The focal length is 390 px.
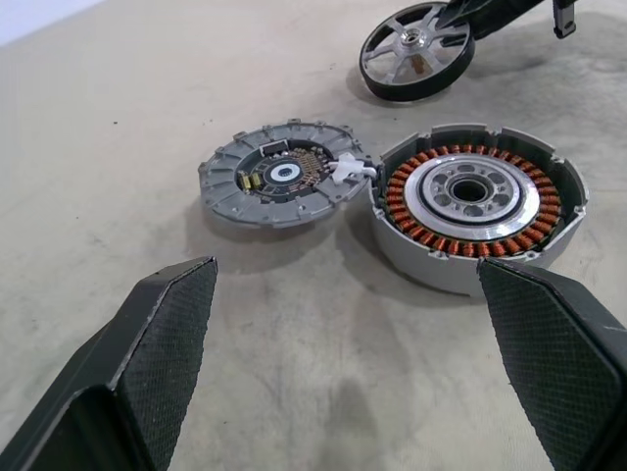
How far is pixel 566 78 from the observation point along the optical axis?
0.280 meters

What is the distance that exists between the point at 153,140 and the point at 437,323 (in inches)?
10.33

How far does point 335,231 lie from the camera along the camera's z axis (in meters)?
0.214

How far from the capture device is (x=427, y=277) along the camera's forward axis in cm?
16.8

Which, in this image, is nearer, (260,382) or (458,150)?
(260,382)

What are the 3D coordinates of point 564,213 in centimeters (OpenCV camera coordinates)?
(11.8, -1.0, 17.8)

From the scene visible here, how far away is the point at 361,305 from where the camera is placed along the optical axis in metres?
0.180

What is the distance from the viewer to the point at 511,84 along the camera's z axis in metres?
0.285

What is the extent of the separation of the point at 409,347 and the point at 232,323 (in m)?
0.084

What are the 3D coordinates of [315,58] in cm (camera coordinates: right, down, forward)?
(0.3, -17.1, 36.9)

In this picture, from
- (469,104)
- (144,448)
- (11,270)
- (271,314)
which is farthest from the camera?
(469,104)

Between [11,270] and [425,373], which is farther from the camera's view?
[11,270]

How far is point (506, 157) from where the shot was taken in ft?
0.650

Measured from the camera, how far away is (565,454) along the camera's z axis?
6.8 cm

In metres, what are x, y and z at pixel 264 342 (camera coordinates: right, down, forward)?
(-0.022, 0.049, 0.176)

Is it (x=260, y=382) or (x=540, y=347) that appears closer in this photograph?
(x=540, y=347)

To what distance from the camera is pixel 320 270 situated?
0.199 meters

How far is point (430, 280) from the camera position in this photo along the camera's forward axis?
16.9 centimetres

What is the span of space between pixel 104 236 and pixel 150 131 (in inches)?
4.71

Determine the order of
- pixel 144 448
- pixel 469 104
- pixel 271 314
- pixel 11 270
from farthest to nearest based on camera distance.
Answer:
1. pixel 469 104
2. pixel 11 270
3. pixel 271 314
4. pixel 144 448

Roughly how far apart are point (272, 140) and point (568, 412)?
0.201 meters

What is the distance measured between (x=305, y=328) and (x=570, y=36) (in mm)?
336

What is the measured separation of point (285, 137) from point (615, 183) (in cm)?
18.6
